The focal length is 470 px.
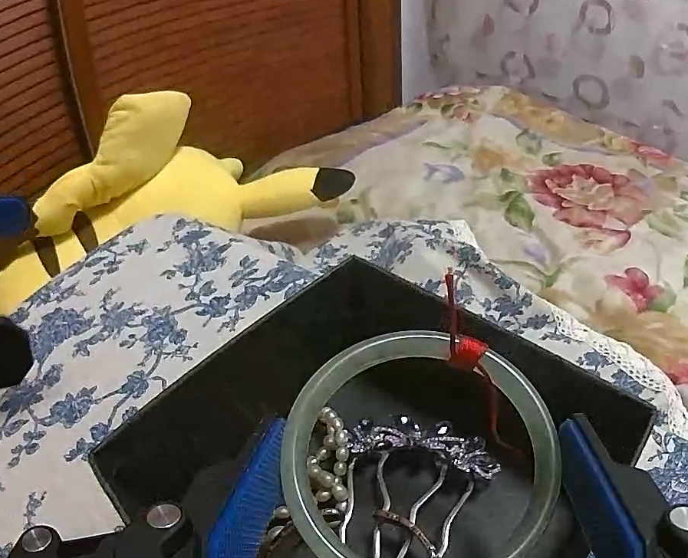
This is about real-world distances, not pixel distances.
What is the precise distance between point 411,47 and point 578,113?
33.34 inches

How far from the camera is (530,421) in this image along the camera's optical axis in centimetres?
11.1

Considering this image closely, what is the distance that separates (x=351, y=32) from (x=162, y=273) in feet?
3.396

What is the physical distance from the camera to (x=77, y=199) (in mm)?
504

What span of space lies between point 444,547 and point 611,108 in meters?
1.926

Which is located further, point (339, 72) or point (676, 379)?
point (339, 72)

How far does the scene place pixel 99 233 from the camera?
54.7 centimetres

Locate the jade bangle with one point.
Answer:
[420,465]

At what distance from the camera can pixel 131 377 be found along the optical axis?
23.1 centimetres

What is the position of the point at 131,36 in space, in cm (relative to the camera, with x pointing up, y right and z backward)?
(42.5, -39.2, -69.9)

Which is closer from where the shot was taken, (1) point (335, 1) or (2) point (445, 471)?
(2) point (445, 471)

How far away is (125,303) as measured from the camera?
281 mm

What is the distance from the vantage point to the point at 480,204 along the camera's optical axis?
84.2cm

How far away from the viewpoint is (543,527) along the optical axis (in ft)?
0.309

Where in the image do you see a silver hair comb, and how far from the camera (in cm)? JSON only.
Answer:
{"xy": [405, 500], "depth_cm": 15.9}

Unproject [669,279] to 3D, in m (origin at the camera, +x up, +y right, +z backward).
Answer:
(0.005, 0.521, -0.634)

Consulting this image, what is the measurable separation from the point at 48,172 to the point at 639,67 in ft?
6.137

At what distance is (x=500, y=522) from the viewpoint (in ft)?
0.485

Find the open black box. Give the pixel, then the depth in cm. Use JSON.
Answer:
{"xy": [244, 400], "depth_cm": 17.1}

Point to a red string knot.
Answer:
[468,352]
